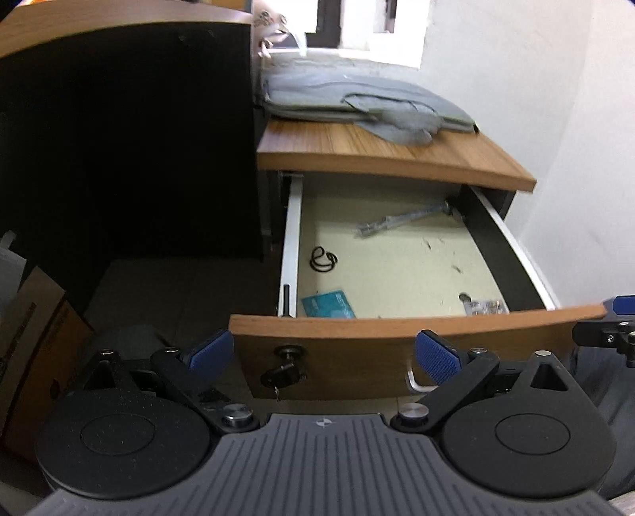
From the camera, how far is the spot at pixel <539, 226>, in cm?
90.2 cm
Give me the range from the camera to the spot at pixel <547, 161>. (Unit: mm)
781 mm
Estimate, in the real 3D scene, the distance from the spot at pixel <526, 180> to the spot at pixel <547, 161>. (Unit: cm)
67.3 cm
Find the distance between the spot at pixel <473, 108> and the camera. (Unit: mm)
685 mm
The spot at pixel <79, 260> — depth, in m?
0.735 m
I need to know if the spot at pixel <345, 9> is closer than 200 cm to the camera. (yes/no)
yes
